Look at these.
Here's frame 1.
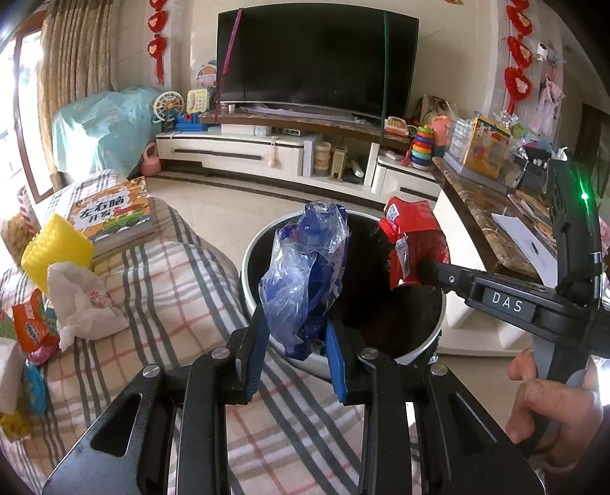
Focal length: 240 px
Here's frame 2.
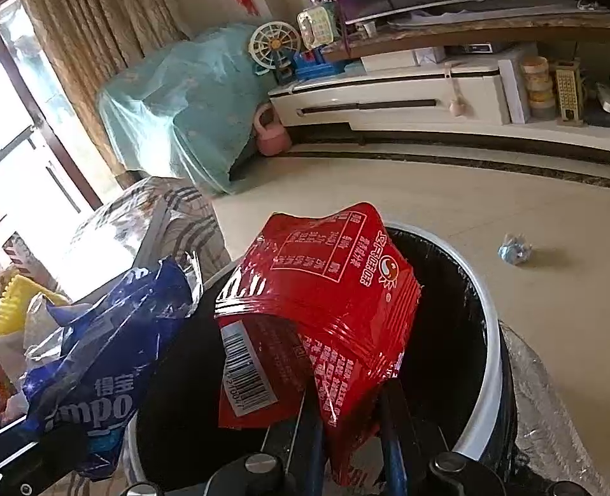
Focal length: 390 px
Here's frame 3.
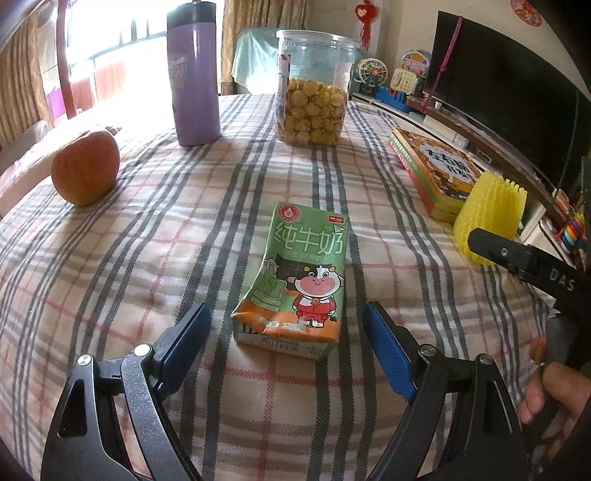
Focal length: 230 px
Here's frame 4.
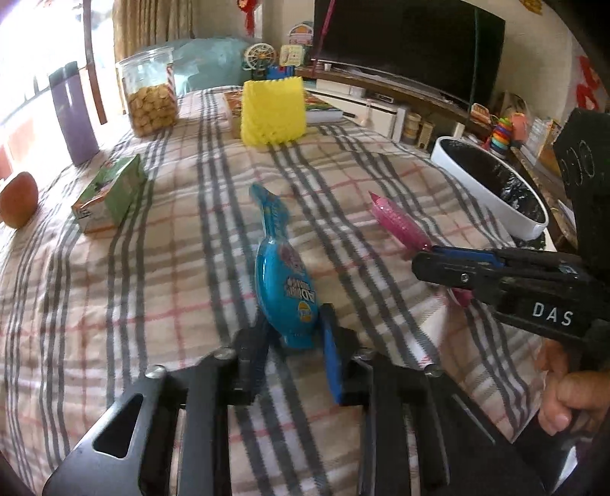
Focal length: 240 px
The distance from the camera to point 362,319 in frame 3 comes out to 12 centimeters.
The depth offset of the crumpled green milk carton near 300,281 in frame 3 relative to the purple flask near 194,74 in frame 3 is -9 centimeters.
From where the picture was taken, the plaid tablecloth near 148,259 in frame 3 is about 14 centimeters away.
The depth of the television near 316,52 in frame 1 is 96 centimeters.
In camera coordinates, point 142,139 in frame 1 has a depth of 133 centimeters.
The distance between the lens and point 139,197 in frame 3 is 19 centimeters.
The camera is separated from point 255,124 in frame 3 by 31 centimeters.
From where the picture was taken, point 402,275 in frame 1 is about 16 centimeters away.
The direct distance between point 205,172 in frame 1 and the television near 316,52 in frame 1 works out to 106 centimeters.
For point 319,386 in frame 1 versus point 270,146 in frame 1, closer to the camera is point 319,386 in frame 1.
